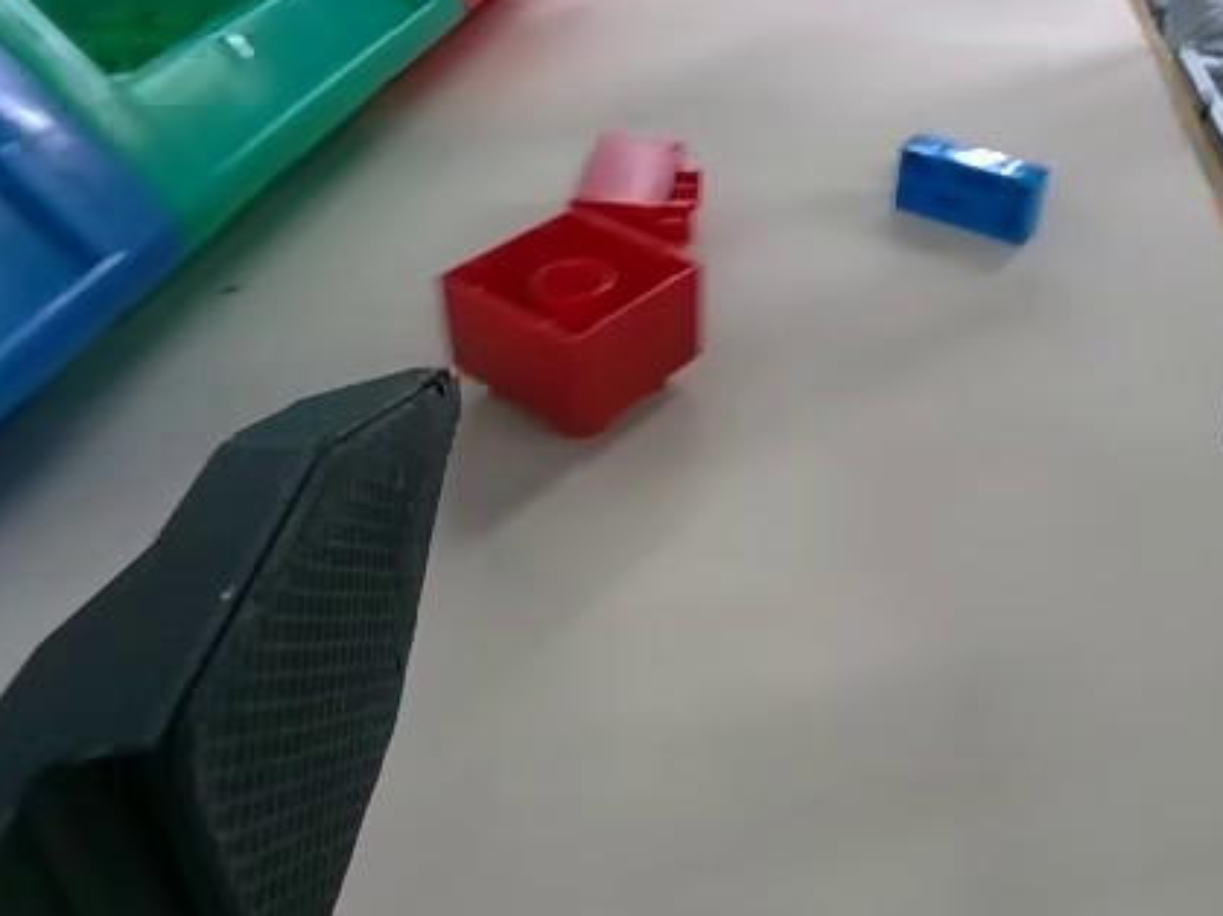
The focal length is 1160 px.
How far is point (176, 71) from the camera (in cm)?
21.0
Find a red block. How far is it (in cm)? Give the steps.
Pixel: (576, 316)
Endpoints: (476, 257), (669, 371)
Apparent size = √((669 - 476)² + (371 - 257)²) = 224 px
True size ≈ 3.9 cm
Distance from the camera = focal length × true size / apparent size = 1160 × 3.9 / 224 = 20.2 cm
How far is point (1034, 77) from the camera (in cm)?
32.9
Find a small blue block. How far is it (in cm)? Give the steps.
Pixel: (979, 191)
Endpoints: (900, 168), (1040, 208)
Apparent size = √((1040 - 900)² + (208 - 168)²) = 146 px
True size ≈ 3.3 cm
Distance from the camera = focal length × true size / apparent size = 1160 × 3.3 / 146 = 26.2 cm
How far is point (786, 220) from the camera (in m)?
0.261
